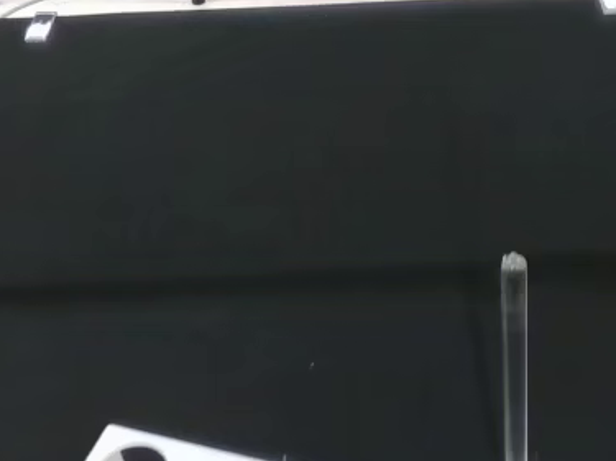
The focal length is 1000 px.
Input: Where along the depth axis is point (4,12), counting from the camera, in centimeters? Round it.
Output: 239 centimeters
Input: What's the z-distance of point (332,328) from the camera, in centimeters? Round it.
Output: 62 centimeters
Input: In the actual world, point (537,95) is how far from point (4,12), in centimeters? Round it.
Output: 188 centimeters
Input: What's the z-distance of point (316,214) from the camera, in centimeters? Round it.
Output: 70 centimeters
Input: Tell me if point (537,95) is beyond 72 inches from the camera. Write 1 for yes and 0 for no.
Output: 0
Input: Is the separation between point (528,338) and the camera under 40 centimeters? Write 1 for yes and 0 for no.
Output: 0
